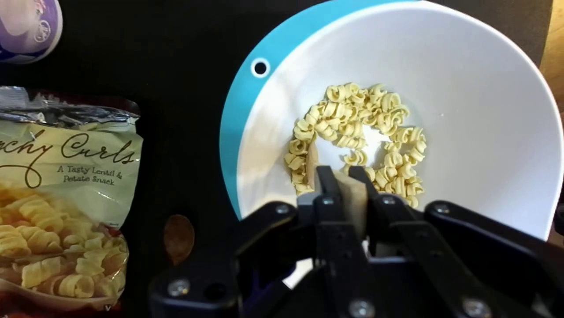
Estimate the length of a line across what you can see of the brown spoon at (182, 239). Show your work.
Real span ≈ 4.2 cm
Endpoints: (163, 239), (194, 239)
Span in pixels = 194 - 163 = 31 px
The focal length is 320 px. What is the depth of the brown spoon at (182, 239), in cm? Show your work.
Depth = focal length × real span / span in pixels = 320 × 4.2 / 31 = 43.4 cm
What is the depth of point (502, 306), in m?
0.08
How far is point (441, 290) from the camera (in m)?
0.07
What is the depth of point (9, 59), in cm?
35.3
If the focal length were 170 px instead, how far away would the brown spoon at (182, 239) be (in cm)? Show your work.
Depth = focal length × real span / span in pixels = 170 × 4.2 / 31 = 23.0 cm
